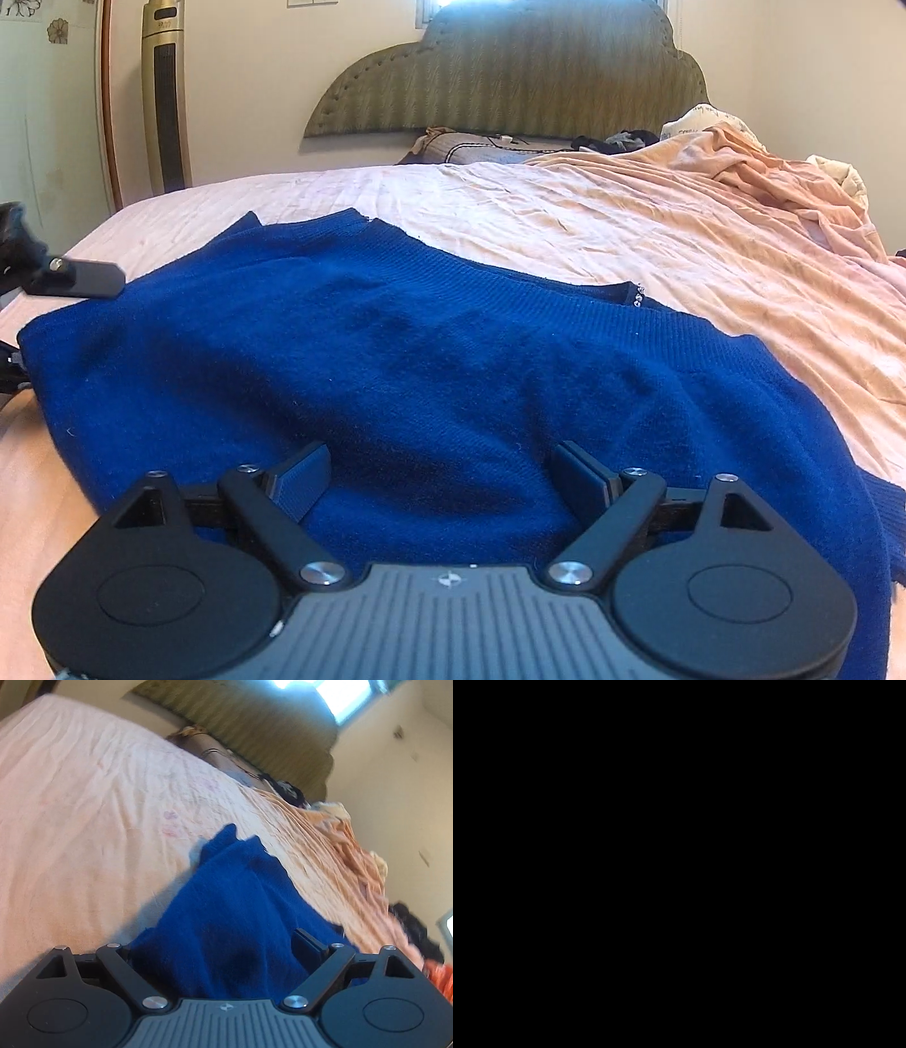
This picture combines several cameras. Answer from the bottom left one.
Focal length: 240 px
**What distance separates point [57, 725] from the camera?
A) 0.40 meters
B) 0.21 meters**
B

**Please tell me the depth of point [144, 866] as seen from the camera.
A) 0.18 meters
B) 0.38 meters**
A

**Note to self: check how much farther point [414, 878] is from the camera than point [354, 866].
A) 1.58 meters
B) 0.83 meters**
B

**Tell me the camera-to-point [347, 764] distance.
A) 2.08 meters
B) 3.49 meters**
A

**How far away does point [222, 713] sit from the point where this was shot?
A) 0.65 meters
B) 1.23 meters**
B

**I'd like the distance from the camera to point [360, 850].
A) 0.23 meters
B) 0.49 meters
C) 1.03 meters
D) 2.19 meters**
C

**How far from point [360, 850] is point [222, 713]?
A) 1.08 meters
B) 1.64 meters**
A

